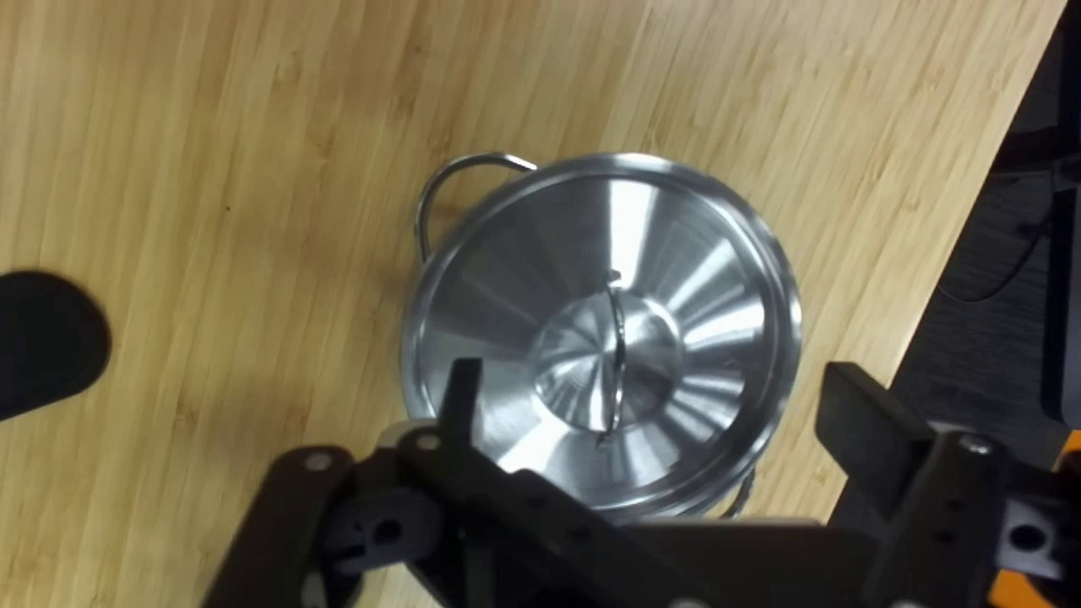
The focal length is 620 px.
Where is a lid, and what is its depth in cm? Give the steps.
Location: (573, 330)
Opposite edges: (406, 310), (800, 356)
Size in pixels = sqrt((800 - 406)^2 + (356 - 310)^2) = 397 px
Real size: about 11.9 cm
Distance = focal length * real size / size in pixels = 620 * 11.9 / 397 = 18.6 cm
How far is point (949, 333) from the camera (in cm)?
127.0
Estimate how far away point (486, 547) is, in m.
0.093
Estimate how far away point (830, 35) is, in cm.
22.6
